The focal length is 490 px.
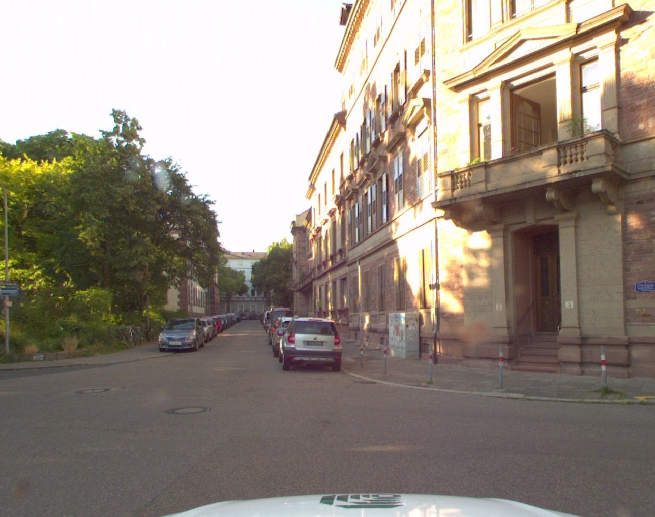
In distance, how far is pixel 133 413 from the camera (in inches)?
314

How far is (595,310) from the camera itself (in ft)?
38.2

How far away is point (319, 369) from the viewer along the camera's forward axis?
15327mm

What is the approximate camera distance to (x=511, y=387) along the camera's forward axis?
10433 mm

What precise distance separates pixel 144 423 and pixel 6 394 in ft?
18.9

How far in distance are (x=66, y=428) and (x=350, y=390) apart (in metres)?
5.40

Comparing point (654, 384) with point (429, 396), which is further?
point (654, 384)

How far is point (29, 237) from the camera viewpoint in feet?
141

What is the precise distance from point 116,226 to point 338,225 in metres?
13.4

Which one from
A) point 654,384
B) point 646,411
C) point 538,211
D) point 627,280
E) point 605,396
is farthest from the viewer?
point 538,211

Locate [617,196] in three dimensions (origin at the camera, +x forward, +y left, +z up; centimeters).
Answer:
(1142, -685, 142)

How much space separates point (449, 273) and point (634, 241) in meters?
5.20

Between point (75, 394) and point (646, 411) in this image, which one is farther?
point (75, 394)

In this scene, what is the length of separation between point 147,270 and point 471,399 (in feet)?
90.4

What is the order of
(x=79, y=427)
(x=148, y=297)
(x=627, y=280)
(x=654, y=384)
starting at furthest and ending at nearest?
1. (x=148, y=297)
2. (x=627, y=280)
3. (x=654, y=384)
4. (x=79, y=427)

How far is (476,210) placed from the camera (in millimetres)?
13281

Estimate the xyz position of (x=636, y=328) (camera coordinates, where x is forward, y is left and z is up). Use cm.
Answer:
(1096, -722, -160)

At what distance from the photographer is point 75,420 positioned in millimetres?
7698

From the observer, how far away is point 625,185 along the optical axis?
1143 cm

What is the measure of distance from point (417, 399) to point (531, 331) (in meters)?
6.76

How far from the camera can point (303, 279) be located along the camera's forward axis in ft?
187

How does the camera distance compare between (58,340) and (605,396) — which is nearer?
(605,396)

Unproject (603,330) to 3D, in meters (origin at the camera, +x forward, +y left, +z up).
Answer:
(11.40, -6.68, -1.70)
